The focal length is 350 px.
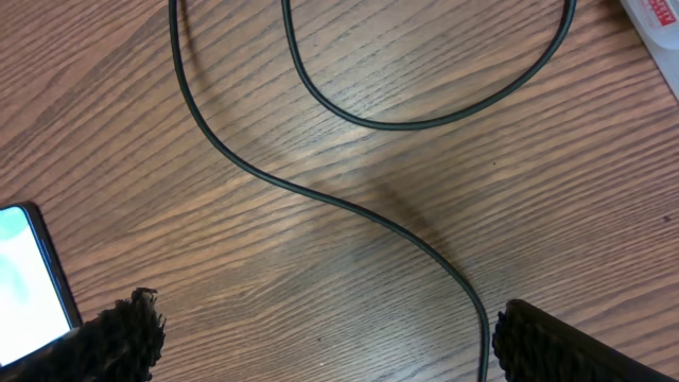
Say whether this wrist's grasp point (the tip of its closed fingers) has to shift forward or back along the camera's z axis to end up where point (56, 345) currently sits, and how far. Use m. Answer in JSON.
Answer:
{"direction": "back", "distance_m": 0.031}

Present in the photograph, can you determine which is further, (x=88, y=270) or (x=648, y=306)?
(x=88, y=270)

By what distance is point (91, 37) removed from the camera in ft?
0.76

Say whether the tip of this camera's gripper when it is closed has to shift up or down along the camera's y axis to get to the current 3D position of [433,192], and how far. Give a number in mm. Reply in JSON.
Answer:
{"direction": "up", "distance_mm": 33}

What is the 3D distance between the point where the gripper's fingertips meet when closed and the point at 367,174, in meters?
0.14

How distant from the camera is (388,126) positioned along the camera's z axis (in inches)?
8.42

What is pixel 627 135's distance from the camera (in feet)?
0.65

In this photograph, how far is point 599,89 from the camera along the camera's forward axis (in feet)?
0.65

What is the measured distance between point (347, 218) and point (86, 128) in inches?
7.66

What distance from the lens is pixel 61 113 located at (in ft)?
0.79

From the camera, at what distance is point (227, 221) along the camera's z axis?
0.24 metres

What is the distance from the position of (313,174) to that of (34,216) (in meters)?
0.21

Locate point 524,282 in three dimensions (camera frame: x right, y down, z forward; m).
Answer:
(0.119, 0.059, 0.217)

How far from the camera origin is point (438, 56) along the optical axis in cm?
20.6

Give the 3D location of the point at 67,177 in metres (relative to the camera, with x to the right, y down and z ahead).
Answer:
(-0.196, -0.009, 0.248)

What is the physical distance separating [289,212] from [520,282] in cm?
15.5

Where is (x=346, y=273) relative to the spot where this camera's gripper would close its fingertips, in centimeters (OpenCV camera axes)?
(0.7, 2.1, 13.6)

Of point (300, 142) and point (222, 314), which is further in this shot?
point (222, 314)

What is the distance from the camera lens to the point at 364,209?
21.7 centimetres

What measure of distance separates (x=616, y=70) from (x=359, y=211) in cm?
16.9

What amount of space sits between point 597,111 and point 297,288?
215 millimetres

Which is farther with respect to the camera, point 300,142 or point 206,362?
point 206,362

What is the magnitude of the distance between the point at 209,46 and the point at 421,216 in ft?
0.58

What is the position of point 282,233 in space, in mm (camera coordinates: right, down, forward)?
(-36, 30, 233)

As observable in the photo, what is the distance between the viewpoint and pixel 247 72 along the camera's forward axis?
22.2 cm
